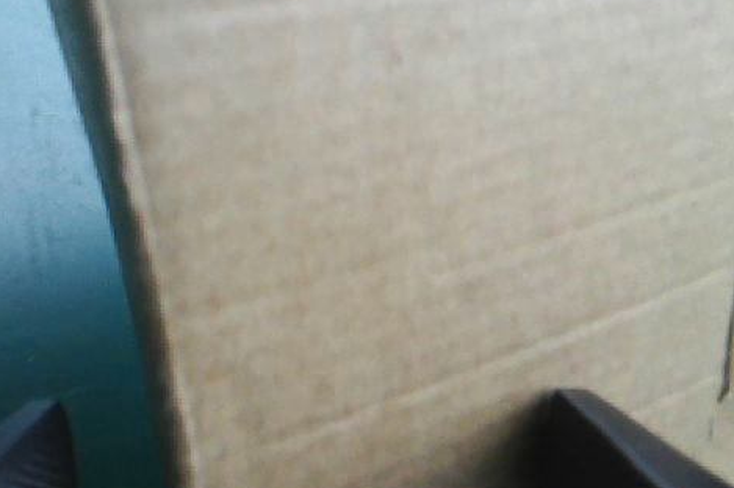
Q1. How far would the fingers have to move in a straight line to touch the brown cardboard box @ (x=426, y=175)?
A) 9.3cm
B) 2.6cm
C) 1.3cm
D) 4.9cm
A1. D

